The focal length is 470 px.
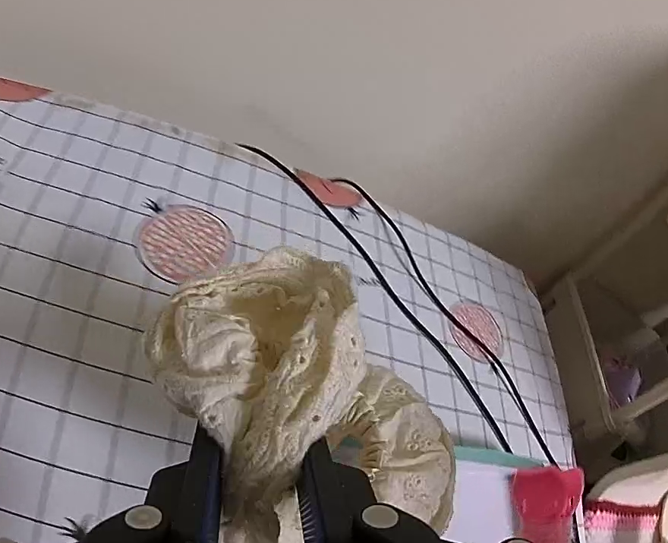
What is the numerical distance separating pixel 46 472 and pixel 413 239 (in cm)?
35.1

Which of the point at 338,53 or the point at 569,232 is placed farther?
the point at 569,232

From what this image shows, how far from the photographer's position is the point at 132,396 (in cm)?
21.9

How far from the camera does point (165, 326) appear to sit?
111 mm

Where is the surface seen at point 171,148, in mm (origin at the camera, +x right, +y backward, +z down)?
(-125, -343, -99)

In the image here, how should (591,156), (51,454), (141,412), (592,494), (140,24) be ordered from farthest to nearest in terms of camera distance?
(591,156), (592,494), (140,24), (141,412), (51,454)

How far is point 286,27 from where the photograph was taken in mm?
343

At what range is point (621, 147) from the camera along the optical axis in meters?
0.431

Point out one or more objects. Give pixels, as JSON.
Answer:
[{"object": "crumpled cream eyelet-lace fabric scrunchie", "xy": [294, 389]}]

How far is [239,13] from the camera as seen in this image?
1.078ft

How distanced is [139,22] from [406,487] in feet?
1.230

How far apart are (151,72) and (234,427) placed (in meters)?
0.355

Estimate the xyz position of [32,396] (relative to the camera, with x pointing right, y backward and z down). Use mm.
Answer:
(-148, -189, 61)

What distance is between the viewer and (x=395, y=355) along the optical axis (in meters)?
0.332

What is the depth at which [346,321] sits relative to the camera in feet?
0.381

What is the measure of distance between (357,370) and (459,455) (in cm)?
20.3

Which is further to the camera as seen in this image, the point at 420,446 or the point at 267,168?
the point at 267,168

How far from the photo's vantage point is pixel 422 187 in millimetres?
473
